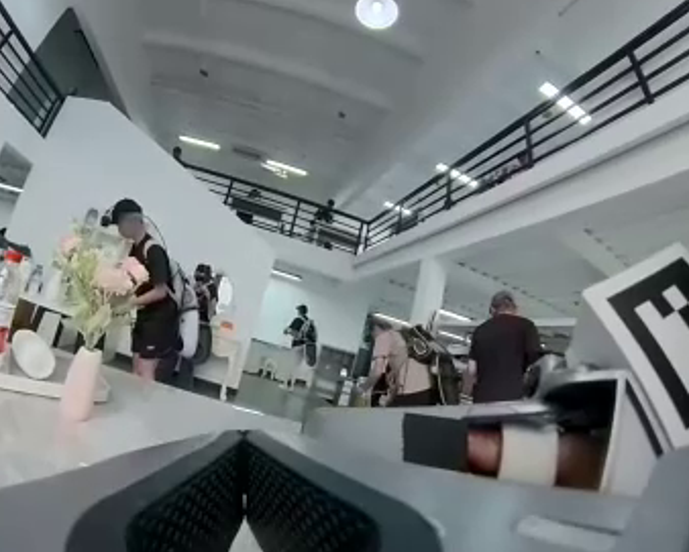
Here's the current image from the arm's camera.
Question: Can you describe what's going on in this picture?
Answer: A wide-angle view from behind dark gripper fingers shows a large white indoor hall with several people standing around, some wearing backpack-like gear, a pink vase of flowers on a table at the left, and a balcony with black railings above.

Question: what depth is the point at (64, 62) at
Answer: 2.99 m

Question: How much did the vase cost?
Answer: The photo can't show what the vase cost, so I can't tell.

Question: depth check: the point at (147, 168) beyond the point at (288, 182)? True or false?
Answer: false

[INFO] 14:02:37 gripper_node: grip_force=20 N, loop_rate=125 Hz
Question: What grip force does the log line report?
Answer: The log line reports a grip force of 20 N.

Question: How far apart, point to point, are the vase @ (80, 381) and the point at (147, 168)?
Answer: 4.19 m

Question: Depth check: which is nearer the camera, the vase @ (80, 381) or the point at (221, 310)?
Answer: the vase @ (80, 381)

